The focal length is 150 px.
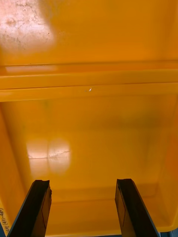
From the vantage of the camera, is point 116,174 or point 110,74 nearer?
point 110,74

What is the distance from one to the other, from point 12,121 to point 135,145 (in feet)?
0.754

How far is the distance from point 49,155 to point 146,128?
0.190 metres

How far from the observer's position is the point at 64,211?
1.082 feet

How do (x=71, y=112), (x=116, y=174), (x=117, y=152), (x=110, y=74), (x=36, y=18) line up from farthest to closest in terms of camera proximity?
(x=116, y=174), (x=117, y=152), (x=71, y=112), (x=36, y=18), (x=110, y=74)

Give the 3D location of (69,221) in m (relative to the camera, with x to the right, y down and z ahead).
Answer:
(-0.041, 0.220, 0.313)

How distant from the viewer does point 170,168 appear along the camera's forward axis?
0.296 meters

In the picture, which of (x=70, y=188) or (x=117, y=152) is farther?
(x=70, y=188)

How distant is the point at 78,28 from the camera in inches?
7.84

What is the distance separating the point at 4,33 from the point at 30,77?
94 millimetres

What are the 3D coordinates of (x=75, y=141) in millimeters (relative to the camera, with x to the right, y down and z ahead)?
(-25, 42, 276)

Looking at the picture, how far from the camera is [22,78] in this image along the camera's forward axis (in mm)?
162

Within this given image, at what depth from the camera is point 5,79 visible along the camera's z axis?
6.34 inches

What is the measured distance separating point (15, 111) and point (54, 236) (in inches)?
10.13

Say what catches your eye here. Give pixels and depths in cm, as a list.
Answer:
- orange bin floor [88, 141]: 27.8 cm

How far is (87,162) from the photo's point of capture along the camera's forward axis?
0.300 meters

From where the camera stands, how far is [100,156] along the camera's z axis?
0.295 metres

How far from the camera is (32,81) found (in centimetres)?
16.5
